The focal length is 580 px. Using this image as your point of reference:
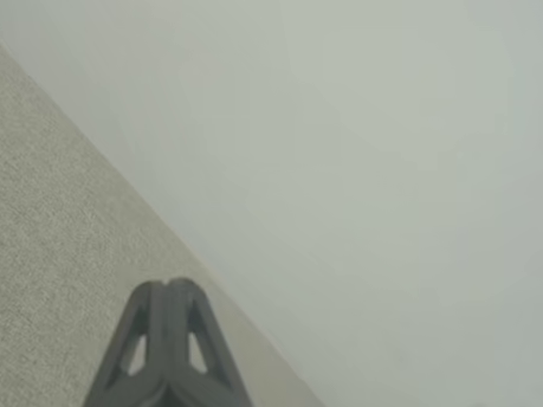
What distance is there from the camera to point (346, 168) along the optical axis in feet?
2.139

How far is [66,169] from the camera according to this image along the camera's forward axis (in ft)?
1.149

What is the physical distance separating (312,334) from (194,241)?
20.7 centimetres

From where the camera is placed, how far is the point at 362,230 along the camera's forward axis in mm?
691

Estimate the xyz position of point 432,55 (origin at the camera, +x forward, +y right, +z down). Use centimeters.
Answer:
(60.3, 15.5, -14.3)

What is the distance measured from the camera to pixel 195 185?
2.122 ft

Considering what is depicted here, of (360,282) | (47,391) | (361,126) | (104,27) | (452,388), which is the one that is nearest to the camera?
(47,391)

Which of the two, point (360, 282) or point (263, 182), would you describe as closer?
point (263, 182)

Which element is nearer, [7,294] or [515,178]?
[7,294]

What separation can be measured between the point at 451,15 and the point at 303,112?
0.161m

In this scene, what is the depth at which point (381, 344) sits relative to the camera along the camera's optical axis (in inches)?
30.49

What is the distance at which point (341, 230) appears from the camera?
2.259 feet

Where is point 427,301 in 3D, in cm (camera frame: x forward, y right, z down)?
(74.7, 19.4, 12.2)

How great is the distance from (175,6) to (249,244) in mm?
275

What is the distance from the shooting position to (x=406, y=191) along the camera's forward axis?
0.671 metres

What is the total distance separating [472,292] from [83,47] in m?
0.536

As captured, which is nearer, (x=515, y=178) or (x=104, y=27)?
(x=104, y=27)

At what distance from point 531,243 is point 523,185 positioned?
81 mm

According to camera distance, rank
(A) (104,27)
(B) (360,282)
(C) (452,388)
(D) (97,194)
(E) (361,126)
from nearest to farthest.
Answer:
(D) (97,194), (A) (104,27), (E) (361,126), (B) (360,282), (C) (452,388)

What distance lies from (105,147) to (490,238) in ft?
1.481

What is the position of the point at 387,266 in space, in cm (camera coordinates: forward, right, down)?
(71.8, 13.9, 7.7)

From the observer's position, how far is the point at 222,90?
1.965 feet

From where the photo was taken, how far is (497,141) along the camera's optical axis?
0.654 metres
